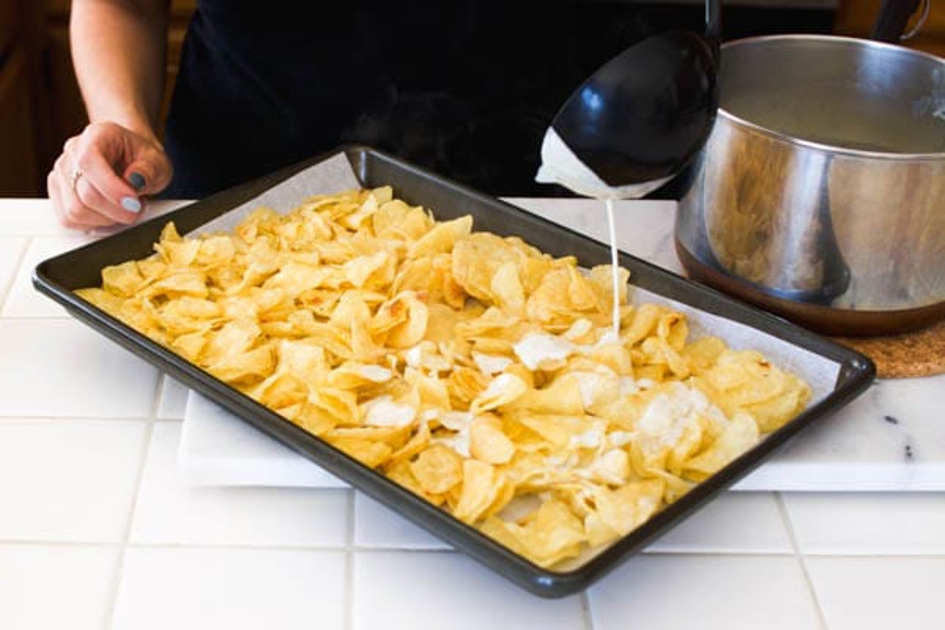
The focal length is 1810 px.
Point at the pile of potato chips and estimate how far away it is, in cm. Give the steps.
Position in the image: (457, 364)
Edges: (104, 270), (741, 452)
Span in pixels = √((741 - 104)² + (452 - 270)²) = 662 px
True span ≈ 40.9 cm
Distance = focal length · true span / span in pixels = 1810 · 40.9 / 662 = 111.8 cm
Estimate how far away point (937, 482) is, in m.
1.08
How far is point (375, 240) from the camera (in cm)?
125.9
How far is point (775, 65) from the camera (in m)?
1.24
